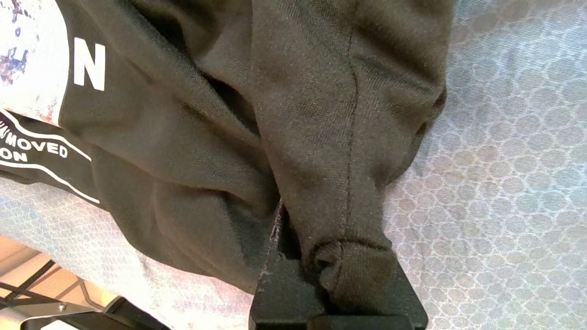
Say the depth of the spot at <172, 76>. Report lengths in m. 0.115 m
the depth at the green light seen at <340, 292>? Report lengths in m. no green light visible
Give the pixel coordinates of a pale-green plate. no pale-green plate in view
